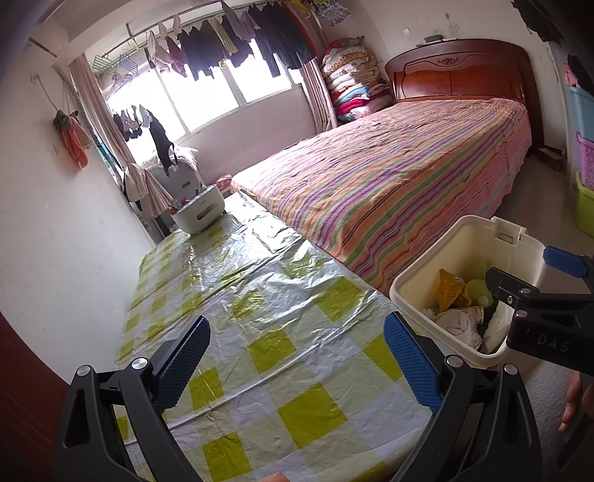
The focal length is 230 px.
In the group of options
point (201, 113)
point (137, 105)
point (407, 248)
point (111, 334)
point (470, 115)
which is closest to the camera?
point (407, 248)

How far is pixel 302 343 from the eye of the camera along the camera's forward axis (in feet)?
0.854

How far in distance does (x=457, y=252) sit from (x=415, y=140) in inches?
23.33

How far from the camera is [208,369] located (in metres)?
0.276

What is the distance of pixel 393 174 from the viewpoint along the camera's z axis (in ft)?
1.680

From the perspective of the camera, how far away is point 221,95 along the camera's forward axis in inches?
86.61

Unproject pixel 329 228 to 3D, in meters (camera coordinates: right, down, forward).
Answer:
(0.069, -0.049, 0.474)

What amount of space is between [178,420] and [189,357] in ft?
0.808

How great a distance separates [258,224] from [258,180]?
1.825ft

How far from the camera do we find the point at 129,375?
56 mm

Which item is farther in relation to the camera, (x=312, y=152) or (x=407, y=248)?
(x=312, y=152)

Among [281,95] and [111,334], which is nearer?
[111,334]

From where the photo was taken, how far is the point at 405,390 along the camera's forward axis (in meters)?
0.165

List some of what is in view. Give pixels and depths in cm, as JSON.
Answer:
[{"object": "white caddy", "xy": [198, 213], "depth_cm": 76.3}, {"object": "bin", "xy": [461, 237], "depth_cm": 29.2}, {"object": "yellow-checked tablecloth", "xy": [259, 296], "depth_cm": 36.8}]

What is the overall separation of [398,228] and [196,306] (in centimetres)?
45.2

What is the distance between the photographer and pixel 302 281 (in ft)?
1.160

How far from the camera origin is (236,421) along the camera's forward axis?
198 millimetres

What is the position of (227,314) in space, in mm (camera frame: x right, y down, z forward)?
(-117, 106, 361)
